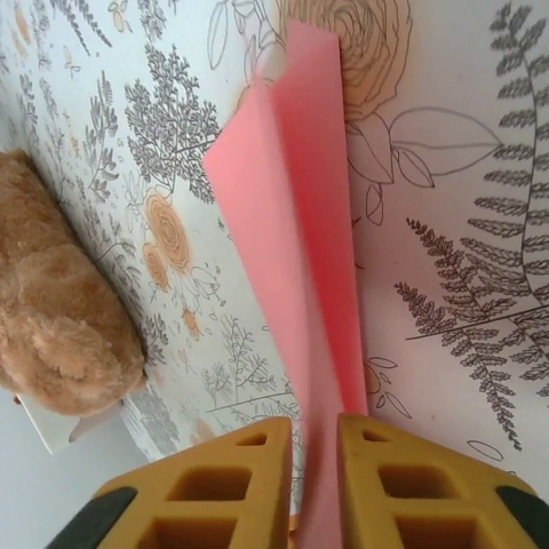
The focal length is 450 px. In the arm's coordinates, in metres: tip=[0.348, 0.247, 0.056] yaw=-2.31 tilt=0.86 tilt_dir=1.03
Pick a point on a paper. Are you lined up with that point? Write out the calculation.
Paper: pixel (300, 229)
Going straight down, the gripper lands at: (435, 345)
Error right in the image ~ -0.041 m
Error up in the image ~ 0.021 m
Image right, in the arm's axes = (cos(yaw), sin(yaw)) = (cos(-2.31), sin(-2.31)) = (-0.674, -0.739)
Image up, in the arm's axes = (-sin(yaw), cos(yaw)) = (0.739, -0.674)
Move = error right * image right + error up * image up = -0.041 * (-0.674, -0.739) + 0.021 * (0.739, -0.674) = (0.043, 0.016) m
New position = tip + move = (0.348, 0.247) + (0.043, 0.016) = (0.391, 0.263) m
Length of the move = sqrt(0.043**2 + 0.016**2) = 0.046 m
Lined up (within 0.02 m)? 0.046 >= 0.02, so no
